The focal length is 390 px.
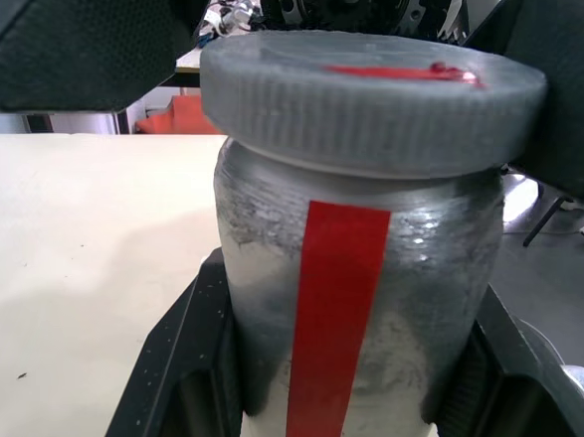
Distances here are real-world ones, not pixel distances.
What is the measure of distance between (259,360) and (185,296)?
0.017 m

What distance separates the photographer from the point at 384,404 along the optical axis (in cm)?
6.2

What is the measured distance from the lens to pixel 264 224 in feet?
0.183

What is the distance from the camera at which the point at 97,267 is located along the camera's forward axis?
307mm

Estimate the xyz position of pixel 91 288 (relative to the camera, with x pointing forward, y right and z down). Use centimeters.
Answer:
(28.6, -14.6, 5.1)

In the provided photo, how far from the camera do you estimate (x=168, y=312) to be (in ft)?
0.215

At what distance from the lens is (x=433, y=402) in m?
0.066

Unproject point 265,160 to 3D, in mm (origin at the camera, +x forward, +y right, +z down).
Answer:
(55, -4, -8)

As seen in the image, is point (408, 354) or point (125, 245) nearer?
point (408, 354)

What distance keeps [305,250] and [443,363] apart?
0.097ft

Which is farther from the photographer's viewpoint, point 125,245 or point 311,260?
point 125,245

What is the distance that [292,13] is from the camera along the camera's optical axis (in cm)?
13.6

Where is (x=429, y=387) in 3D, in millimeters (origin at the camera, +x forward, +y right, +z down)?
(62, 22, 28)

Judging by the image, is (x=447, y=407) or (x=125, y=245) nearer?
(x=447, y=407)

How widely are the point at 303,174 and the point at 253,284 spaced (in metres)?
0.018

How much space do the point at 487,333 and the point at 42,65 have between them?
8.3 cm

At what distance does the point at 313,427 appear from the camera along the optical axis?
6.5 centimetres

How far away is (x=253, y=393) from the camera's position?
6.9cm

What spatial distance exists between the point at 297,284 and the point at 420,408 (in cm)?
3.2

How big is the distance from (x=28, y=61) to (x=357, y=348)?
66mm

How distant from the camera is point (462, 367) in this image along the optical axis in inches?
2.49
